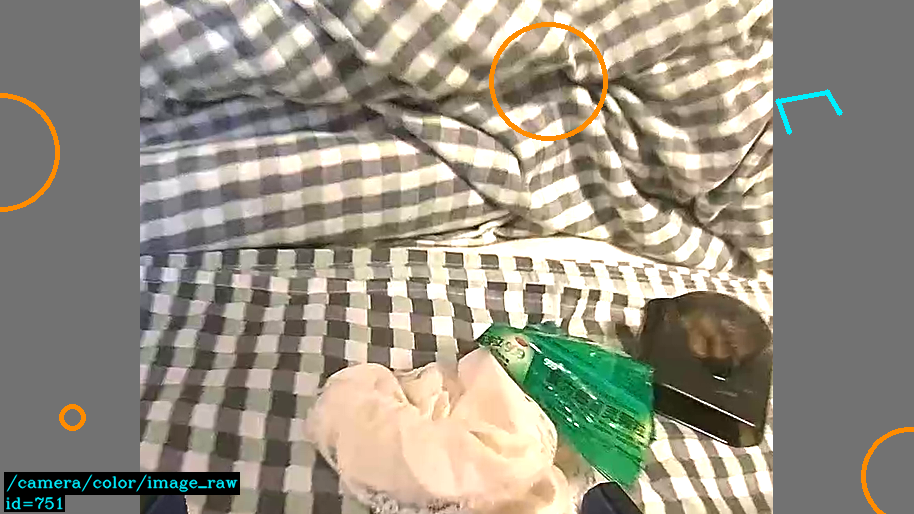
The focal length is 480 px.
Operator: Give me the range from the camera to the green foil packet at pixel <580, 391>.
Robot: Approx. 0.144 m.
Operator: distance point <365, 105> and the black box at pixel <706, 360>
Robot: Approx. 0.192 m.
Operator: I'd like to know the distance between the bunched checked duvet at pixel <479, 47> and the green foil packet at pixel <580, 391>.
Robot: Approx. 0.153 m.
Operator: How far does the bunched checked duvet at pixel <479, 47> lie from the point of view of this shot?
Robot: Approx. 0.206 m.
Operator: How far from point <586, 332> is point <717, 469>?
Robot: Approx. 0.089 m.
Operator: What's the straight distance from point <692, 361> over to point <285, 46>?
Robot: Approx. 0.213 m.
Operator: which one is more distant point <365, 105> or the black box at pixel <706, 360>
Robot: Point <365, 105>.
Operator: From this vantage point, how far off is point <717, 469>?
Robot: Approx. 0.173 m.
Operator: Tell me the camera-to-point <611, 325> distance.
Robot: Approx. 0.230 m.
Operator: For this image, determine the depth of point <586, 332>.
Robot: Approx. 0.222 m.
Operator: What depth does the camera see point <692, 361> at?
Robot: Approx. 0.182 m.
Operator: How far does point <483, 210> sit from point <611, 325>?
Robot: Approx. 0.094 m.
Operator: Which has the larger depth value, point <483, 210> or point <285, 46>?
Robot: Point <483, 210>.
